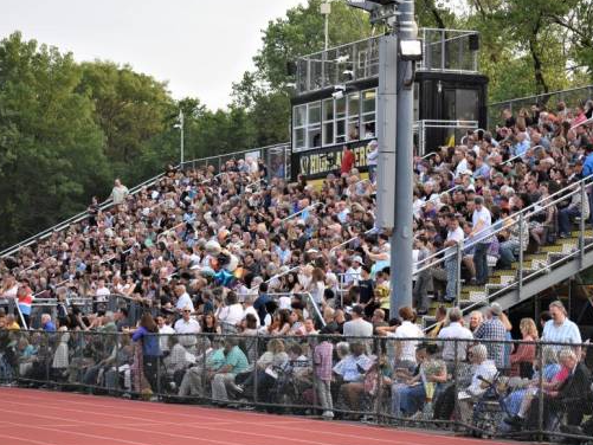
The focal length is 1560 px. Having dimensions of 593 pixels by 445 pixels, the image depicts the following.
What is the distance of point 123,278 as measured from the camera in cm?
4288

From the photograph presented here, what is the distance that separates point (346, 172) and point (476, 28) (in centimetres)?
2204

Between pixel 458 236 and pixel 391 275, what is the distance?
436 centimetres

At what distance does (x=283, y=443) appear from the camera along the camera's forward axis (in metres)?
19.7

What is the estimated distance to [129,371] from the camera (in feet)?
95.6

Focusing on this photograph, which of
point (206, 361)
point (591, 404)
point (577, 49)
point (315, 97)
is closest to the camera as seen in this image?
point (591, 404)

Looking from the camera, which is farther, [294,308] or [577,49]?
[577,49]

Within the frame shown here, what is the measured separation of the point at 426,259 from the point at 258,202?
663 inches

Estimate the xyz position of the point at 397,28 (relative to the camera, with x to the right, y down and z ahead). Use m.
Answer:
(1.54, -2.97, 23.85)

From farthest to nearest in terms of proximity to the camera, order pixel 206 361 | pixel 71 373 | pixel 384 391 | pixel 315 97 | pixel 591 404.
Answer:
pixel 315 97 > pixel 71 373 > pixel 206 361 > pixel 384 391 > pixel 591 404

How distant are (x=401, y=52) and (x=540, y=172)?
296 inches

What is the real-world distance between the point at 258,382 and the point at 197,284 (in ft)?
25.6

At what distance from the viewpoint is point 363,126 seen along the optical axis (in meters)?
44.8

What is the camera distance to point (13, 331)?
3384 centimetres

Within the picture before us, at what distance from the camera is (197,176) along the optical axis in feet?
181

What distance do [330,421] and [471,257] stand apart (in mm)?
5734

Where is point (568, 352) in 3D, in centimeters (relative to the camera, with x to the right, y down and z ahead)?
(330, 157, 1886)

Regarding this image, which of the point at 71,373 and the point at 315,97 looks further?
the point at 315,97

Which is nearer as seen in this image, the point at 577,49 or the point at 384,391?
the point at 384,391

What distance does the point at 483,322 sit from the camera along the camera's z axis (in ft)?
71.6

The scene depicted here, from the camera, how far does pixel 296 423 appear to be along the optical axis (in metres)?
22.9

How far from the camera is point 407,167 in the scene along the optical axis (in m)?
24.0

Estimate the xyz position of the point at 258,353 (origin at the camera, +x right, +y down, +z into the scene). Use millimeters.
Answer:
(-613, 2117, 25185)
